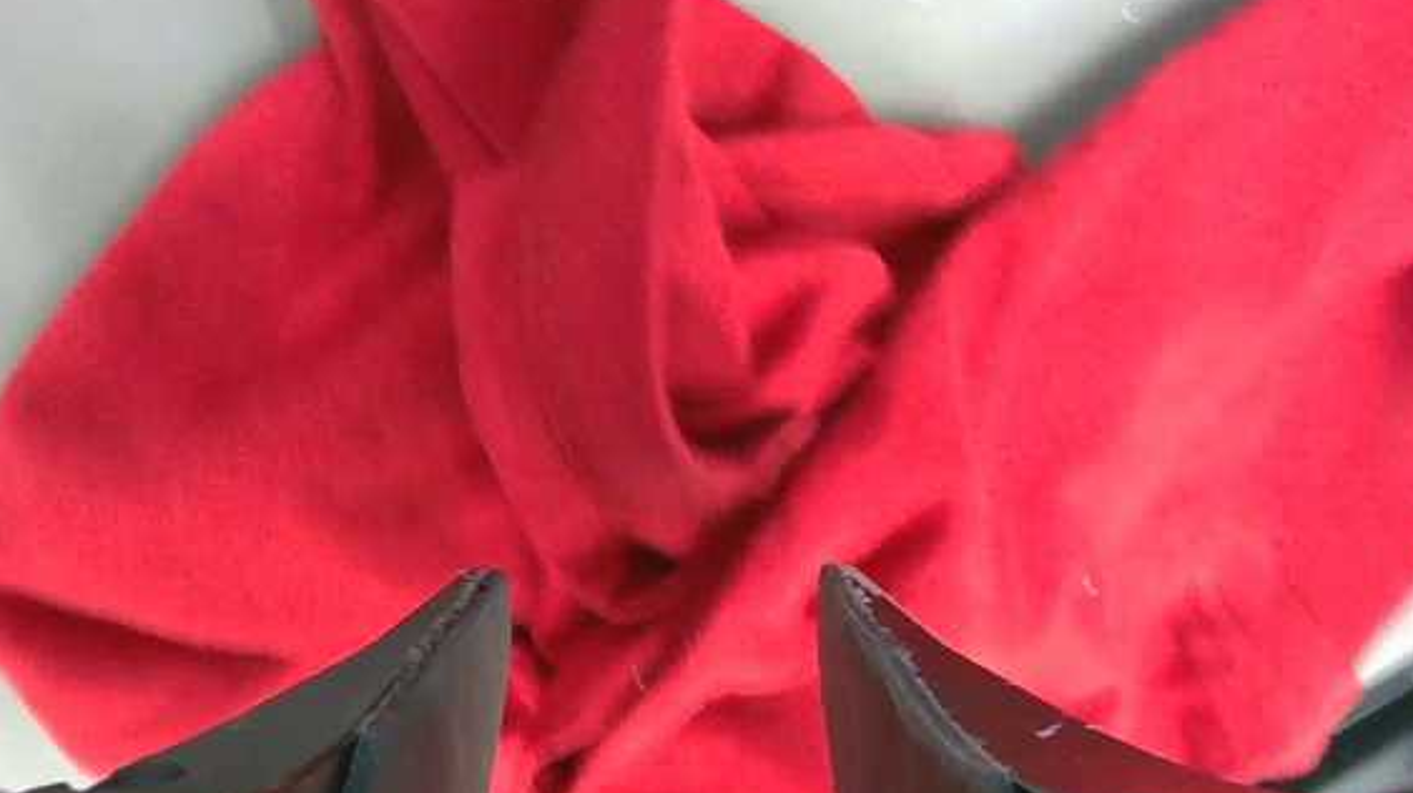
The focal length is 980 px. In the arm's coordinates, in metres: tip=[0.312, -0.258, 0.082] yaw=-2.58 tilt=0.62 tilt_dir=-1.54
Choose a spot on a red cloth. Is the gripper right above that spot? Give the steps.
Red cloth: pixel (548, 287)
Going straight down, the gripper lands at: (598, 513)
Error right in the image ≈ -0.007 m
Error up in the image ≈ 0.041 m
Image right, in the arm's axes = (cos(yaw), sin(yaw)) = (cos(-2.58), sin(-2.58)) = (-0.846, -0.533)
Image up, in the arm's axes = (-sin(yaw), cos(yaw)) = (0.533, -0.846)
Move = error right × image right + error up × image up = -0.007 × (-0.846, -0.533) + 0.041 × (0.533, -0.846) = (0.028, -0.031) m
Goal = tip + move = (0.312, -0.258) + (0.028, -0.031) = (0.340, -0.289) m
Distance to move = √(0.028² + (-0.031)²) = 0.042 m
Lined up (within 0.02 m)? 0.042 ≥ 0.02, so no
